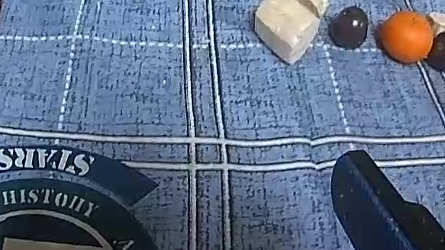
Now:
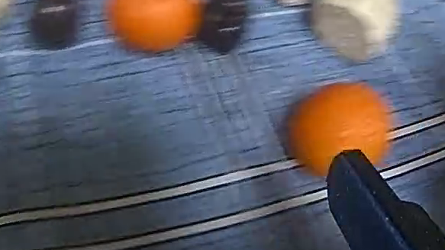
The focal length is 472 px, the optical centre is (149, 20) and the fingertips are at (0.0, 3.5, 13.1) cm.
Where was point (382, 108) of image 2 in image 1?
out of view
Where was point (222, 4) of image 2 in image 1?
out of view
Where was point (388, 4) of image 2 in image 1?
out of view
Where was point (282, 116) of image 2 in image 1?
out of view
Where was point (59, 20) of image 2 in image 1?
[357, 31]
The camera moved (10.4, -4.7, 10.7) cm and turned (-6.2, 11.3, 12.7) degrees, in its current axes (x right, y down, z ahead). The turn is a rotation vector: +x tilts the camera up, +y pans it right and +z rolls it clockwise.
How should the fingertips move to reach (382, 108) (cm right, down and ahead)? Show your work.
In image 1: out of view, so can't triangulate
Depth by eye ≈ 14.4 cm
Right of the camera ≈ 7.9 cm
Down from the camera ≈ 3.0 cm
From the fingertips = (right, down, depth) - fingertips = (7.9, 3.0, 14.4) - (0.0, 3.5, 13.1) = (7.9, -0.5, 1.3) cm
Would closing now pinch that exact spot? no
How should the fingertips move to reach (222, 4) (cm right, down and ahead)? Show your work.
In image 1: out of view, so can't triangulate
Depth by eye ≈ 18.2 cm
Right of the camera = (x - centre x) × depth / focal length = (222 - 149) × 18.2 / 472 = 2.8 cm
Down from the camera = (y - centre y) × depth / focal length = (4 - 20) × 18.2 / 472 = -0.6 cm
From the fingertips = (right, down, depth) - fingertips = (2.8, -0.6, 18.2) - (0.0, 3.5, 13.1) = (2.8, -4.1, 5.1) cm
Would closing now pinch that exact spot? no
